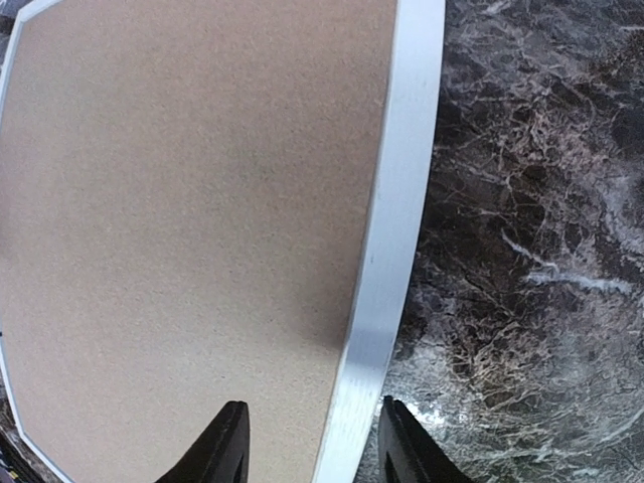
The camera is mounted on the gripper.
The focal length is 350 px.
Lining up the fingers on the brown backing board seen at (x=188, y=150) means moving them 5 centimetres to the left and 6 centimetres up.
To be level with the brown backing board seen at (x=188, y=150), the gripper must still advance 7 centimetres.
